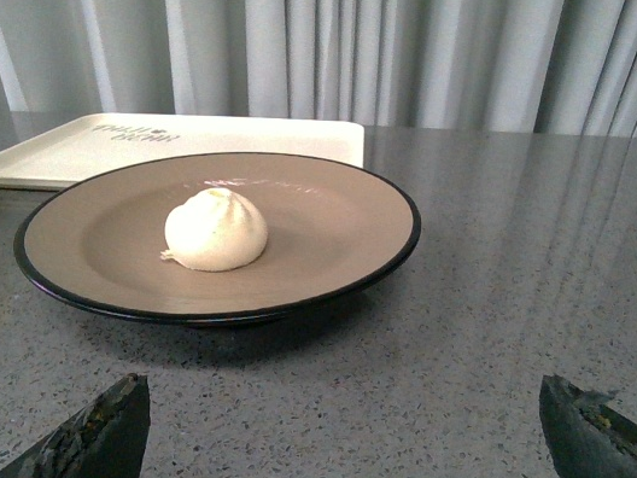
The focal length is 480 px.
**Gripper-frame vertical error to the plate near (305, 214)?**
5.6 cm down.

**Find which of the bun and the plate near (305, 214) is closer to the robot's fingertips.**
The bun.

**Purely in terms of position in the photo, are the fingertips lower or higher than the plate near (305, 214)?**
Lower.

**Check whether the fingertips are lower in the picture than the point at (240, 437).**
No.

